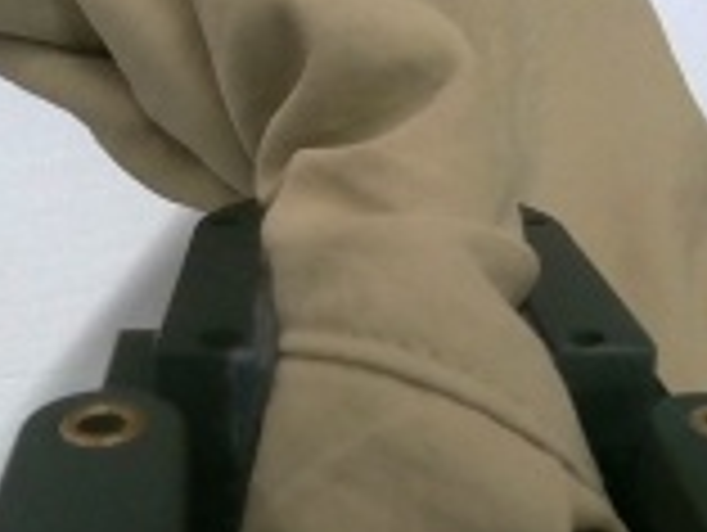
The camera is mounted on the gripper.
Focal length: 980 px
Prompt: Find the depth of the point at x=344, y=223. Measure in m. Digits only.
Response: 0.092

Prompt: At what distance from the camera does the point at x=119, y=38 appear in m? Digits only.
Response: 0.121

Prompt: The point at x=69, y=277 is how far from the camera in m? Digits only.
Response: 0.185

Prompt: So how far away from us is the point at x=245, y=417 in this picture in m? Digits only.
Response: 0.082

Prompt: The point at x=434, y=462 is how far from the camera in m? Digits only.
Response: 0.073

